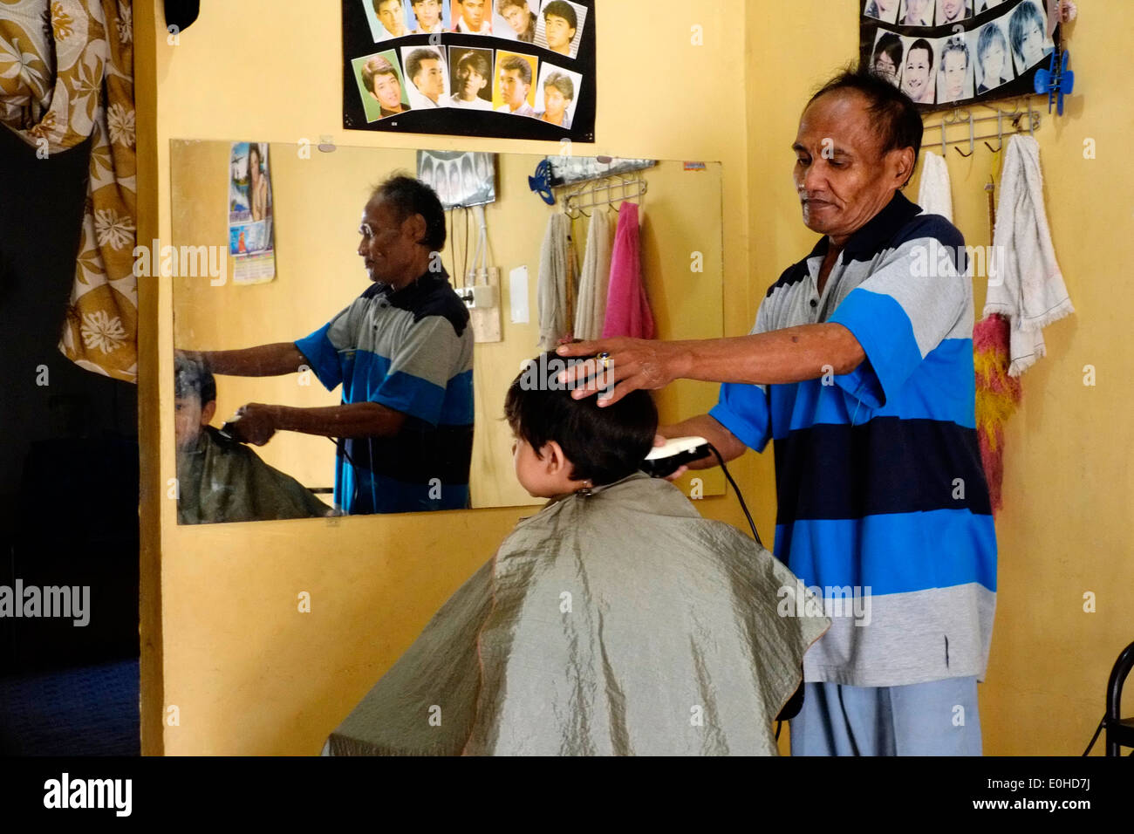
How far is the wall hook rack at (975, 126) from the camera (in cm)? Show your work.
Endpoints: (923, 137), (1041, 120)
Actual size: about 24.4 cm
Size in the image = sqrt((1041 - 923)^2 + (137 - 120)^2) = 119 px
Focal length: about 1040 px
Distance from the camera = focal length * actual size / size in the image = 1040 * 24.4 / 119 = 213.2 cm
